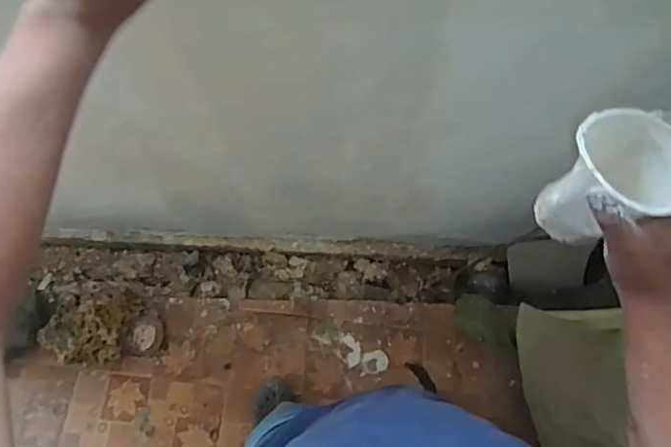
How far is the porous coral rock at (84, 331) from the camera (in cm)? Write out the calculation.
Edges: (37, 343), (143, 305)
Physical size ~ 29.5 cm
Size in pixels = sqrt((143 - 37)**2 + (343 - 305)**2) = 113 px
Focal length ~ 550 px
Depth = focal length * physical size / size in pixels = 550 * 29.5 / 113 = 143.6 cm
